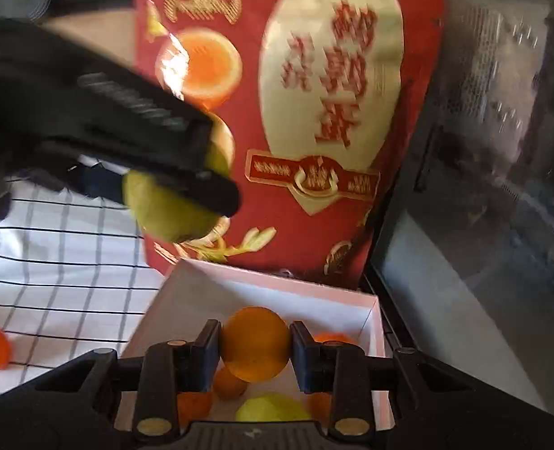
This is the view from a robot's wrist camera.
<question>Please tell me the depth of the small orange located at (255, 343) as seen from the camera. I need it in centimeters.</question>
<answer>11.8 centimeters.</answer>
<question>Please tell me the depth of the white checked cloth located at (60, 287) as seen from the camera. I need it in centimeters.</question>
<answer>33.6 centimeters.</answer>
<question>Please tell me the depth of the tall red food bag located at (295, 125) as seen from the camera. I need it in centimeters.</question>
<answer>27.0 centimeters.</answer>
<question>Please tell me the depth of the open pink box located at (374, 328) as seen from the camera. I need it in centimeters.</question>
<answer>28.7 centimeters.</answer>
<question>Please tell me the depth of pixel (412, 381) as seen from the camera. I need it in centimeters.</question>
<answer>7.0 centimeters.</answer>
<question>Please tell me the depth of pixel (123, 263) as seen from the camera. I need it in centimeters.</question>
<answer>38.1 centimeters.</answer>
